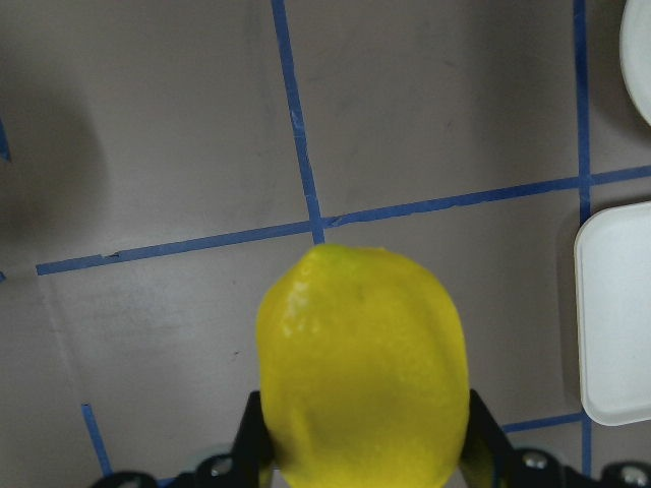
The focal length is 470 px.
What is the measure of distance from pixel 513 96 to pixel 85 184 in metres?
0.366

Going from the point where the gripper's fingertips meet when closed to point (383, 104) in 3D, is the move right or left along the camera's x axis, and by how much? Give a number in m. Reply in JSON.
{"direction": "right", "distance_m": 0.032}

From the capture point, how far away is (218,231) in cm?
41.2

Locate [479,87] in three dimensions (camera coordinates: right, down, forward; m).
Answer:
(0.122, -0.127, 0.388)

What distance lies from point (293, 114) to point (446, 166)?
13.7 cm

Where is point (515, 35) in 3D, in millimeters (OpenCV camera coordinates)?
(148, -166, 378)

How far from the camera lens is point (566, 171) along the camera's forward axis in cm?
40.9

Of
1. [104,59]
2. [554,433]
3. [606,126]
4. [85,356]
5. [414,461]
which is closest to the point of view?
[414,461]

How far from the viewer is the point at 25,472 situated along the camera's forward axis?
46.8 centimetres

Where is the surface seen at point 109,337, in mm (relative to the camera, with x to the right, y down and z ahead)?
(-206, 89, 434)

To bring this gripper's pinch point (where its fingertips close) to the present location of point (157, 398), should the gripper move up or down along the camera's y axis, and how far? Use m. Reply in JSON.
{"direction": "down", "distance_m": 0.091}

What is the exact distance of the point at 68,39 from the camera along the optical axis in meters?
0.368

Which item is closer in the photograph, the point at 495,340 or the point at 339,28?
the point at 339,28

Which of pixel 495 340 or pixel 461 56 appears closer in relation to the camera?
pixel 461 56

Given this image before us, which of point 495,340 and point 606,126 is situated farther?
point 495,340

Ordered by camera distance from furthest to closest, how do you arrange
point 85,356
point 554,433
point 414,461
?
1. point 554,433
2. point 85,356
3. point 414,461

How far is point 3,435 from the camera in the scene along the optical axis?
457 millimetres

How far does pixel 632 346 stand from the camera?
17.87 inches

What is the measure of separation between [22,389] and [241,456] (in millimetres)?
437

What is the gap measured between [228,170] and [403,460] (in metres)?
0.315

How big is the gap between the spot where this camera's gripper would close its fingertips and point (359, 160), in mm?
273

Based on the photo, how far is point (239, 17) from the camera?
36.8cm

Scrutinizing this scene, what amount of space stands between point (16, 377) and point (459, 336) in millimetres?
461

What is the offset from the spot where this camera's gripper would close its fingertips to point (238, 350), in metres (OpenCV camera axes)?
(-0.098, 0.043, 0.282)

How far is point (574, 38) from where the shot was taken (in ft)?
1.248

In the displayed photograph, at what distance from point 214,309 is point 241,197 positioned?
10.8cm

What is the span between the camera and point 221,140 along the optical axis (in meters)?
0.392
